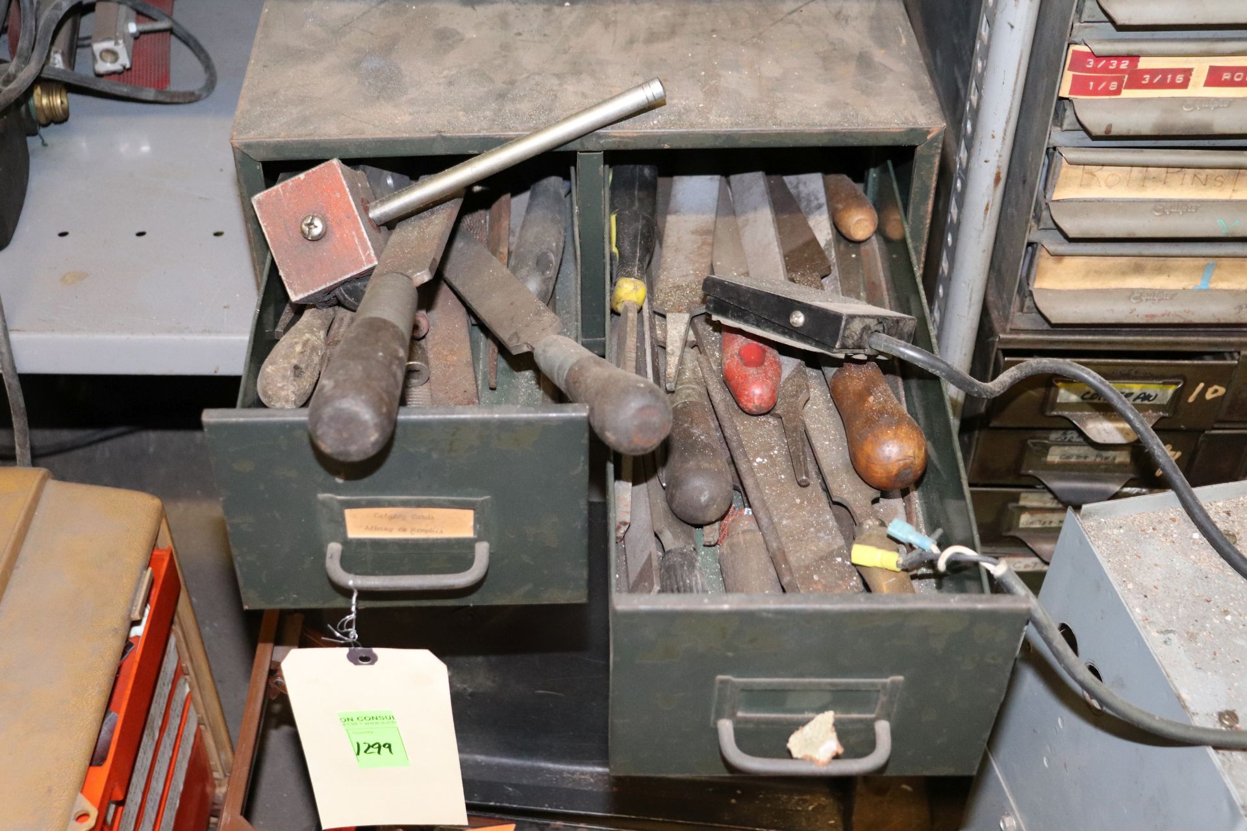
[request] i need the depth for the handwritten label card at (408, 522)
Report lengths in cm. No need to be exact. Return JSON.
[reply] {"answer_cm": 79}
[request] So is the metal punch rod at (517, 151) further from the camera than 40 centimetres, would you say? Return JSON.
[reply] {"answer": true}
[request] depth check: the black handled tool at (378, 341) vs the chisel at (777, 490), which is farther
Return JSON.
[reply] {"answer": "chisel"}
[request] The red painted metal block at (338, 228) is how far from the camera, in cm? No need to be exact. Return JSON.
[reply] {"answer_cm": 86}
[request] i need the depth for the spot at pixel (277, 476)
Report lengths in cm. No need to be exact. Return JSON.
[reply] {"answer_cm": 78}
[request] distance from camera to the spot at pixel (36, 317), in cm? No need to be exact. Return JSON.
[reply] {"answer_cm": 100}
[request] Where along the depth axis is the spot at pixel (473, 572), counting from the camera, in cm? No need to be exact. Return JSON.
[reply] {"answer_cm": 80}
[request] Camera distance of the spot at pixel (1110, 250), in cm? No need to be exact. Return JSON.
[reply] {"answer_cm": 93}
